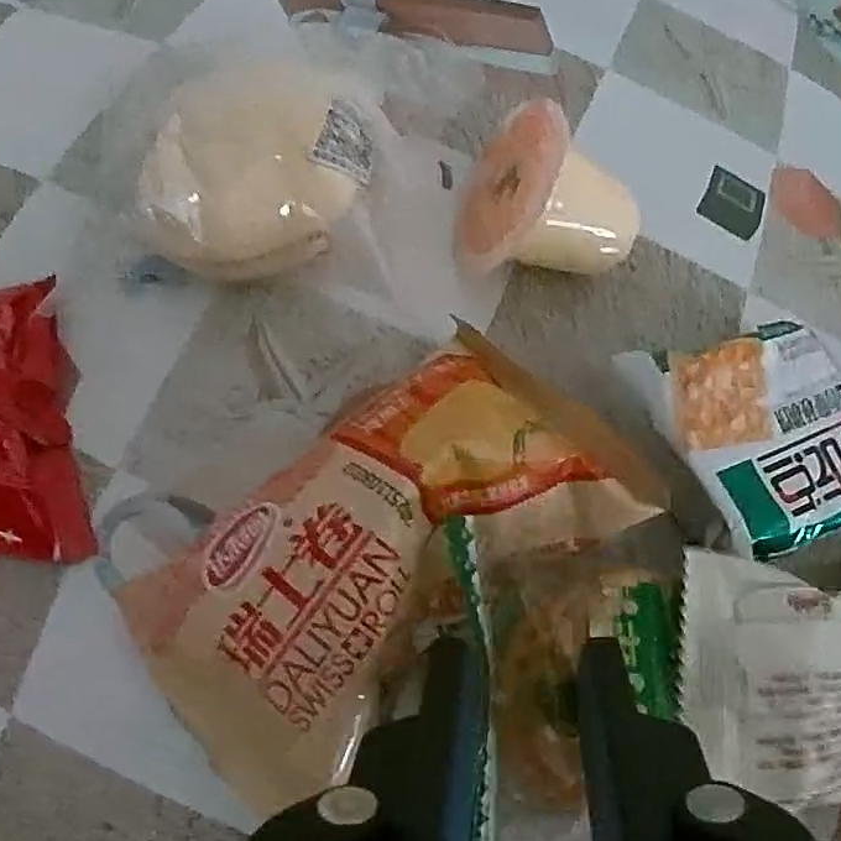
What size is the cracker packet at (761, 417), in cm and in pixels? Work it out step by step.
True size ≈ 5.3 cm
Edge pixels: (714, 346), (836, 530)
Size in pixels = √((836 − 714)² + (530 − 346)²) = 221 px
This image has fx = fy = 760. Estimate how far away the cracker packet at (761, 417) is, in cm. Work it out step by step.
Distance = focal length × true size / size in pixels = 760 × 5.3 / 221 = 18.2 cm
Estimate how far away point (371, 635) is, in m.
0.123
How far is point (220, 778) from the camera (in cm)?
14.3
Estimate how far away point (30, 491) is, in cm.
13.7
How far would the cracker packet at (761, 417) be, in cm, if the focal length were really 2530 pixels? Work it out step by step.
Distance = focal length × true size / size in pixels = 2530 × 5.3 / 221 = 60.7 cm
